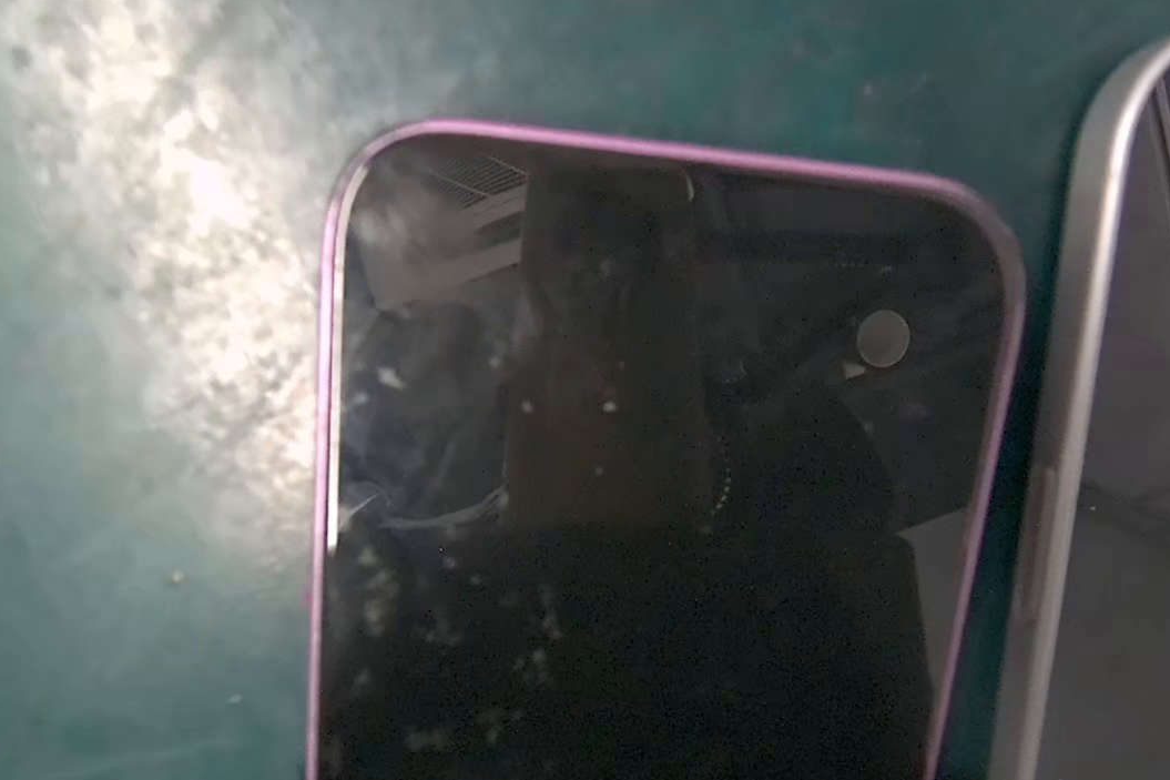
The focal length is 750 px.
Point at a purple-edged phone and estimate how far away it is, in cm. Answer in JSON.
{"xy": [672, 361], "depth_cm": 7.9}
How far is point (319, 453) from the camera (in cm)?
8.4
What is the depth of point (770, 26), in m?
0.080
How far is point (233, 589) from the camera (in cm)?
9.1
